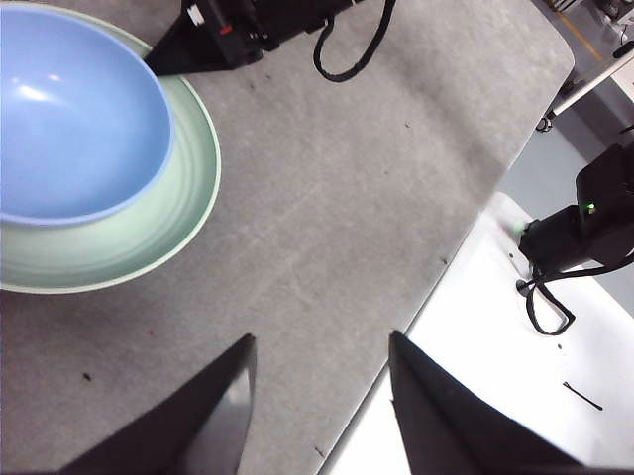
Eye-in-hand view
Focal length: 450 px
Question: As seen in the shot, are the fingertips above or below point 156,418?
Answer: above

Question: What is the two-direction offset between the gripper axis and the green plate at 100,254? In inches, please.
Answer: left: 5.4 and down: 1.4

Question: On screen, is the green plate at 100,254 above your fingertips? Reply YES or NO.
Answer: YES

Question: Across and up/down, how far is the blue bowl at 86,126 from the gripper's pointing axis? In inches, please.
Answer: left: 6.3 and up: 1.4

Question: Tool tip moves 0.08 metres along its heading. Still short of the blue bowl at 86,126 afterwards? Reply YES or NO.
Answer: YES

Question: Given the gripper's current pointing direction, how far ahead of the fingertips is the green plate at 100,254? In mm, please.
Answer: 150

